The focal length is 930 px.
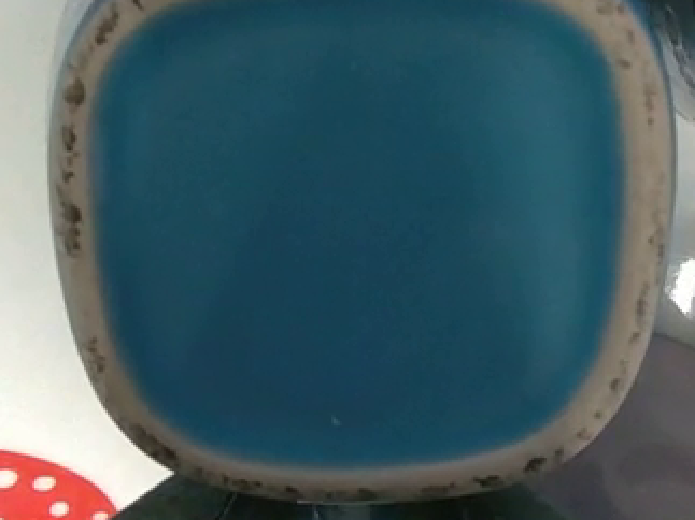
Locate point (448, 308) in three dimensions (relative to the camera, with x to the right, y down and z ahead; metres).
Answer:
(0.008, 0.004, 0.078)

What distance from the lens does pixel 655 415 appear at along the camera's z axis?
167 mm

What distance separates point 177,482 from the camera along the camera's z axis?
0.326 ft

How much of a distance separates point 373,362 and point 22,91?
121 mm

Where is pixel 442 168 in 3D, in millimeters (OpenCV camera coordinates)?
(7, -7, 74)

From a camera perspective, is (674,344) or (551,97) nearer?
(551,97)

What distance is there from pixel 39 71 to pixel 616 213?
0.129 meters

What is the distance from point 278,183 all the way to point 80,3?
2.3 cm

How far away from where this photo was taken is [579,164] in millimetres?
74

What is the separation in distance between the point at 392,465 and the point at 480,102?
0.033m

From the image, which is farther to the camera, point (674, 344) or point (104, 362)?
point (674, 344)

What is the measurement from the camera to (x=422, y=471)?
0.272 feet

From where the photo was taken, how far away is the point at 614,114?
73 mm

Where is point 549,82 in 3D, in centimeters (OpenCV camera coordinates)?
(1.6, -1.4, 7.2)

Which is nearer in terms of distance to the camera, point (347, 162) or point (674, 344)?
point (347, 162)

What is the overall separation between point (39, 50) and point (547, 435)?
128 mm

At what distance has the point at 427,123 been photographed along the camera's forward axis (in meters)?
0.072

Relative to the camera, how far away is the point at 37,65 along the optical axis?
0.173m

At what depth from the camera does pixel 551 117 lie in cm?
7.3

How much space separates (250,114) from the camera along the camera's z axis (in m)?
0.071

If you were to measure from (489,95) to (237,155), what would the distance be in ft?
0.065
